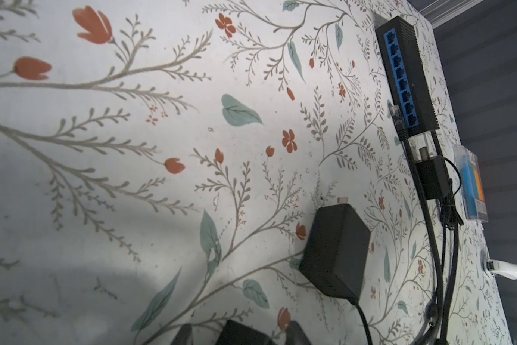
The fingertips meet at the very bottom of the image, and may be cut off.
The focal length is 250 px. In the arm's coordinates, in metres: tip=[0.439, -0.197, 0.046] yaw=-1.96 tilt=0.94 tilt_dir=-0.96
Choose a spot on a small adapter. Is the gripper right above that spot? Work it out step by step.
Small adapter: pixel (339, 237)
Going straight down, the gripper lands at: (199, 325)
Gap right in the picture ~ 0.084 m
Gap up in the picture ~ 0.041 m
Picture right, in the arm's axes = (cos(yaw), sin(yaw)) = (cos(-1.96), sin(-1.96)) = (-0.379, -0.925)
Picture up, in the arm's axes = (-sin(yaw), cos(yaw)) = (0.925, -0.379)
Move = gap right * picture right + gap up * picture up = 0.084 * (-0.379, -0.925) + 0.041 * (0.925, -0.379) = (0.006, -0.093) m
New position = tip + move = (0.439, -0.197) + (0.006, -0.093) = (0.445, -0.290) m
Length of the move = sqrt(0.006**2 + (-0.093)**2) = 0.093 m
Lined up (within 0.02 m)? 0.093 >= 0.02, so no
